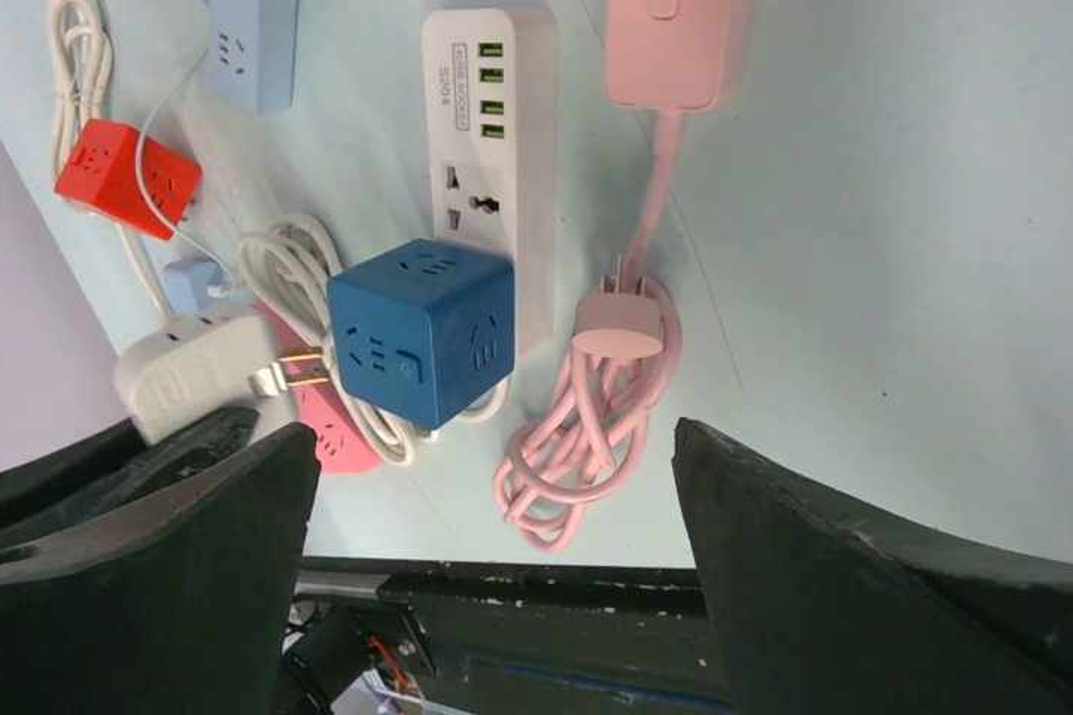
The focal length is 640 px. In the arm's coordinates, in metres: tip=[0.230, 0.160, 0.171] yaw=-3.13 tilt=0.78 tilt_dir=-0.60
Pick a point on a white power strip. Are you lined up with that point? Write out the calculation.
White power strip: pixel (489, 48)
Where the gripper would land if lowered straight down: (741, 264)
Error right in the image ≈ -0.102 m
Error up in the image ≈ 0.079 m
Image right, in the arm's axes = (cos(yaw), sin(yaw)) = (cos(-3.13), sin(-3.13)) = (-1.000, -0.012)
Image up, in the arm's axes = (-sin(yaw), cos(yaw)) = (0.012, -1.000)
Move = error right · image right + error up · image up = -0.102 · (-1.000, -0.012) + 0.079 · (0.012, -1.000) = (0.103, -0.078) m
New position = tip + move = (0.230, 0.160) + (0.103, -0.078) = (0.333, 0.082) m
Distance to move = √(0.103² + (-0.078)²) = 0.129 m
Lined up (within 0.02 m)? 0.129 ≥ 0.02, so no
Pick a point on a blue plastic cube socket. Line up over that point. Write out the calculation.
Blue plastic cube socket: pixel (423, 298)
Where the gripper would land if lowered straight down: (741, 264)
Error right in the image ≈ -0.090 m
Error up in the image ≈ -0.009 m
Image right, in the arm's axes = (cos(yaw), sin(yaw)) = (cos(-3.13), sin(-3.13)) = (-1.000, -0.012)
Image up, in the arm's axes = (-sin(yaw), cos(yaw)) = (0.012, -1.000)
Move = error right · image right + error up · image up = -0.090 · (-1.000, -0.012) + (-0.009) · (0.012, -1.000) = (0.090, 0.010) m
New position = tip + move = (0.230, 0.160) + (0.090, 0.010) = (0.320, 0.170) m
Distance to move = √(0.090² + 0.010²) = 0.091 m
Lined up before the move (within 0.02 m)? 0.091 ≥ 0.02, so no
